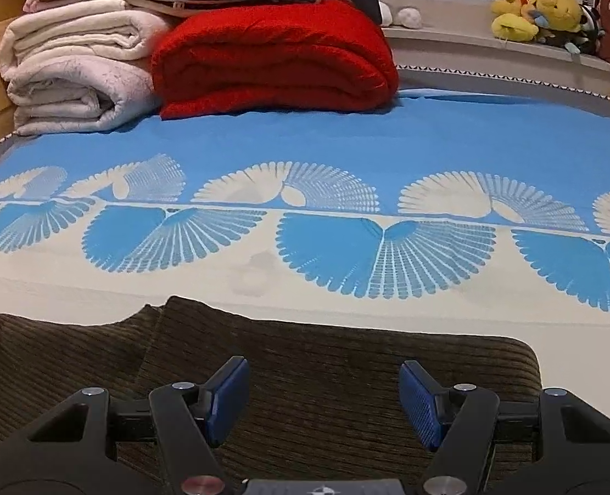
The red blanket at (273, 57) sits 32.2 in from the camera.
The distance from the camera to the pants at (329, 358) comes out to 10.9 in.
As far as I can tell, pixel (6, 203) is 26.7 in from the camera.
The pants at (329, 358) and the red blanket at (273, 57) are 28.9 in apart.
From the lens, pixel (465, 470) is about 2.3 in away.
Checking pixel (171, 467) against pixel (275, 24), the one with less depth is pixel (171, 467).
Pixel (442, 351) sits 10.6 in from the camera.
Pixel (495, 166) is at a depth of 25.0 in.
